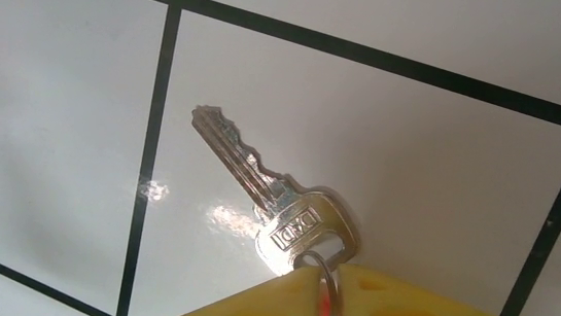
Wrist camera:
would 0.03 metres of forward travel leave the gripper short of the small metal key located at (299, 216)
Nope

